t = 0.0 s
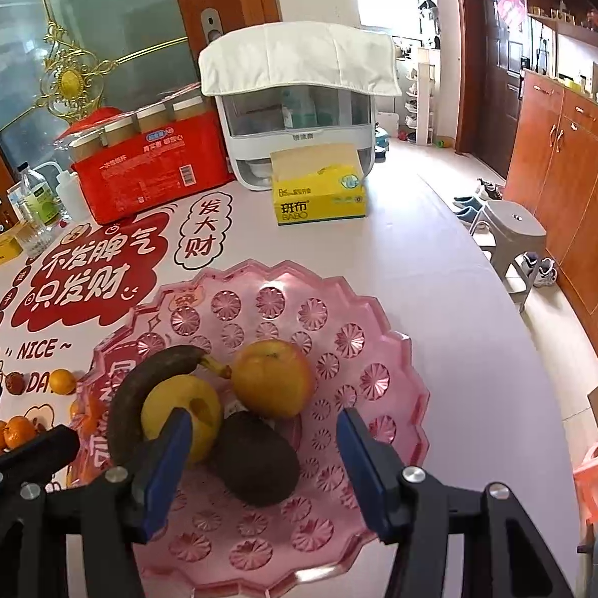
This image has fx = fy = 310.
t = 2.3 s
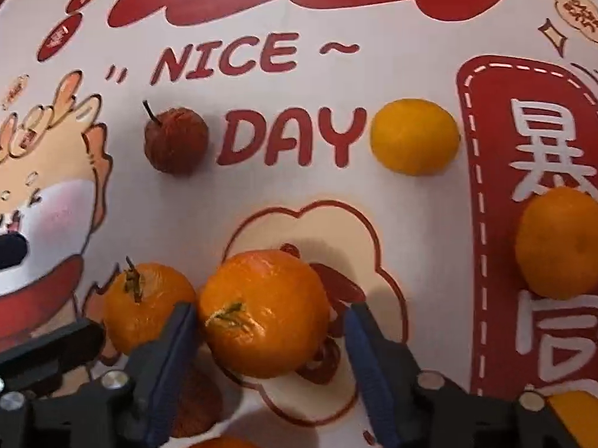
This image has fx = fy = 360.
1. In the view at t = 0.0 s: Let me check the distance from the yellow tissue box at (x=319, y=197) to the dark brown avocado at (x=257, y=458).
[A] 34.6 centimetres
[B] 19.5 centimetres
[A]
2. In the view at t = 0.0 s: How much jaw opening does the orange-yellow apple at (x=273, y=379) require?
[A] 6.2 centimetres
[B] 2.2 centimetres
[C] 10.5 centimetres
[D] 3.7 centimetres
[A]
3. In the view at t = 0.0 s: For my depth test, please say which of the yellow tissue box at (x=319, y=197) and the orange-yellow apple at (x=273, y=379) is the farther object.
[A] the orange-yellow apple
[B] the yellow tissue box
[B]
